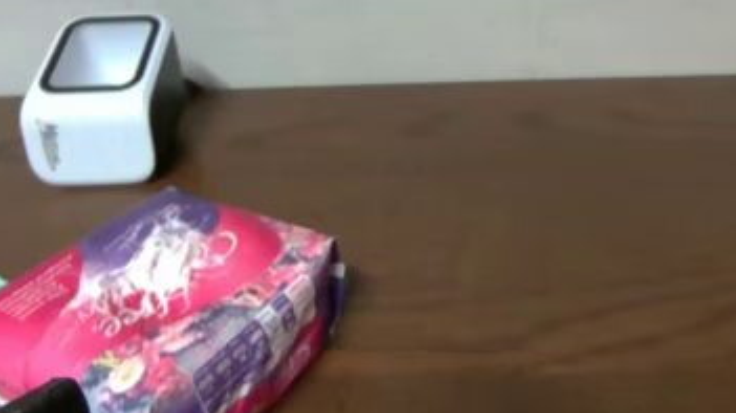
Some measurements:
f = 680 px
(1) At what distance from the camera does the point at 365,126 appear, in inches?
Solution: Around 21.1in.
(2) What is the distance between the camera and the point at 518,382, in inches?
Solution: It's 12.1in away.
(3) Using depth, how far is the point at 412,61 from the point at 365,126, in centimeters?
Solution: 8.4cm or so.
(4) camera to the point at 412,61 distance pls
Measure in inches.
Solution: The depth is 22.8in.
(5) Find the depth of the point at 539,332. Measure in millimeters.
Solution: Its depth is about 332mm.
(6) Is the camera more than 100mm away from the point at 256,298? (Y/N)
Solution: Y
